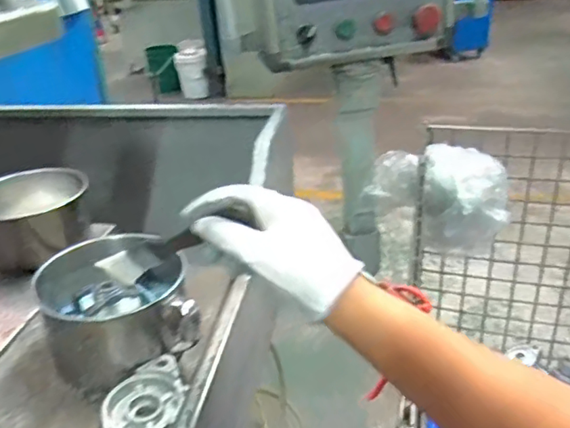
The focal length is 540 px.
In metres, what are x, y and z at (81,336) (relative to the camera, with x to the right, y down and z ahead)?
(-0.175, 0.105, 0.465)

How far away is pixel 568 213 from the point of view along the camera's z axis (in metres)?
1.104

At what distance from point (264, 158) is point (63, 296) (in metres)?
0.276

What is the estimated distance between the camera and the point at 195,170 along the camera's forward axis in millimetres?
882

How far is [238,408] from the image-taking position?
1510 mm

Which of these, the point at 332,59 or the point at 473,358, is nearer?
the point at 473,358

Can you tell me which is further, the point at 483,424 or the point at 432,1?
the point at 432,1

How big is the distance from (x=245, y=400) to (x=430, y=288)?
24.18 inches

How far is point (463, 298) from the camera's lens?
1267 millimetres

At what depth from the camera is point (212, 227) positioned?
39.4 cm

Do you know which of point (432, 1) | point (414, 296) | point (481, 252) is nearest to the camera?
point (414, 296)

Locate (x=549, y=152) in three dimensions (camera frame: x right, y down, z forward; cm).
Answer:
(49.6, -11.7, 101.9)

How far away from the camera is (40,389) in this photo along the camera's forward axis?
0.491 m

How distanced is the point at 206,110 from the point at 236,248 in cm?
50.6

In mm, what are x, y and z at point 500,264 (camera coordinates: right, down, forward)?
(478, 111, 1210)

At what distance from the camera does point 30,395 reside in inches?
19.09

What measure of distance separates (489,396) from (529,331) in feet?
3.342

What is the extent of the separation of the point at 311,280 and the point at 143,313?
0.195m

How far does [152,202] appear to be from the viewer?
0.919 m

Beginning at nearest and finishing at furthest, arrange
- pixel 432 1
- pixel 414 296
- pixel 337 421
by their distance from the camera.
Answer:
pixel 414 296, pixel 432 1, pixel 337 421

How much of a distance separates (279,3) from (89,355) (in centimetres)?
52.1

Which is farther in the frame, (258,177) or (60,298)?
(258,177)

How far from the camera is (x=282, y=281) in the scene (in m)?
0.368
